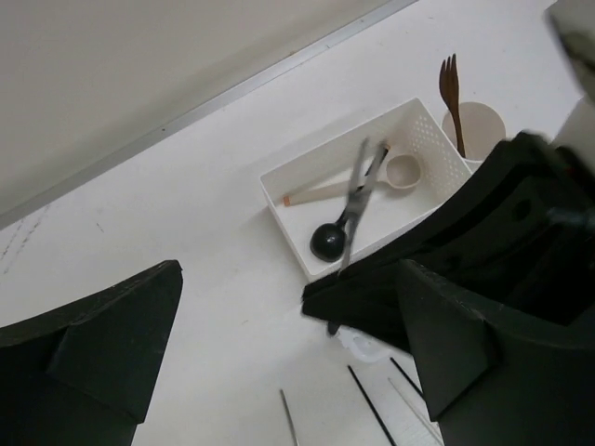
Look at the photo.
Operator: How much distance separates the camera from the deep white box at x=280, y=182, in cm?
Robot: 41.8cm.
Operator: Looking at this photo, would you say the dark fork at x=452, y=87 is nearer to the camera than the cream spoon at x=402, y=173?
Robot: Yes.
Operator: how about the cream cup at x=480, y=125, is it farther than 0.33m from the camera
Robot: Yes.
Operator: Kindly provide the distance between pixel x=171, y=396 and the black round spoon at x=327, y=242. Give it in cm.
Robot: 25.9cm.
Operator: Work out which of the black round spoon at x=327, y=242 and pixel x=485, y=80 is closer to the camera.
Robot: The black round spoon at x=327, y=242.
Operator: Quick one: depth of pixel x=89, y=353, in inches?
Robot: 3.4in.
